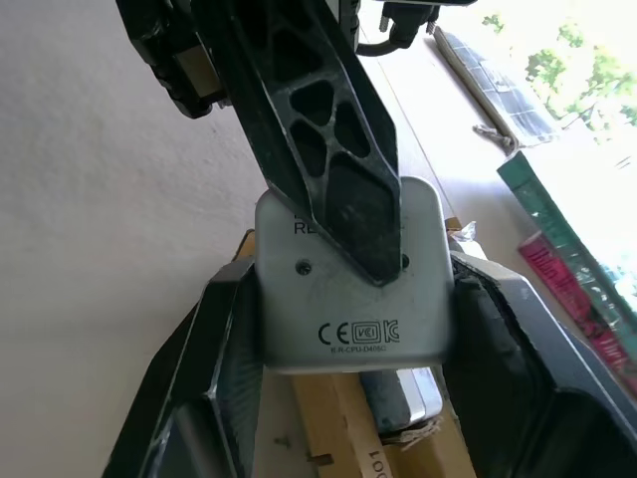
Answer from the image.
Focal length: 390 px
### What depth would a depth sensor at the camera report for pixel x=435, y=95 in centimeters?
about 46.5cm

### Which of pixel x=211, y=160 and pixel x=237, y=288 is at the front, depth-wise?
pixel x=237, y=288

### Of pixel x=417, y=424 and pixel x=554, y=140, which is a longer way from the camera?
pixel x=554, y=140

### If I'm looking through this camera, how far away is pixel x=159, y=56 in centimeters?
about 9.9cm

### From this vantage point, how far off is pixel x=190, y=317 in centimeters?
about 7.2cm

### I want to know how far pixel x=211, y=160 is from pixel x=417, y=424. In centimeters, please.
about 18.6cm

